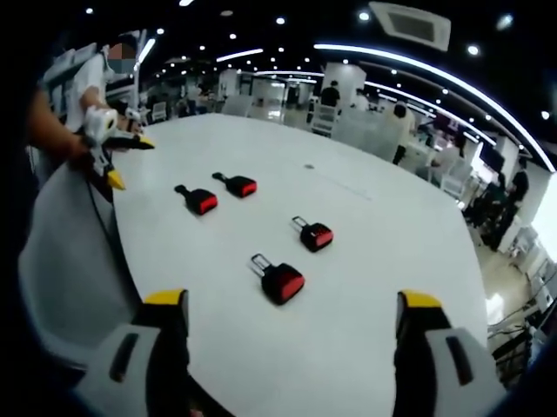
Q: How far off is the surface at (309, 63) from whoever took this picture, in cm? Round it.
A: That's 426 cm.
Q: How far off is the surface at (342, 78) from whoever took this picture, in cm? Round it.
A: That's 392 cm.
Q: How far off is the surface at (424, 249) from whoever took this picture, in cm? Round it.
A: That's 36 cm.
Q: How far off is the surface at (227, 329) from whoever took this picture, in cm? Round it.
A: That's 19 cm.
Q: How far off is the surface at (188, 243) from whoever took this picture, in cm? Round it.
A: That's 29 cm.
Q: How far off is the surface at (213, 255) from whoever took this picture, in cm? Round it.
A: That's 28 cm.
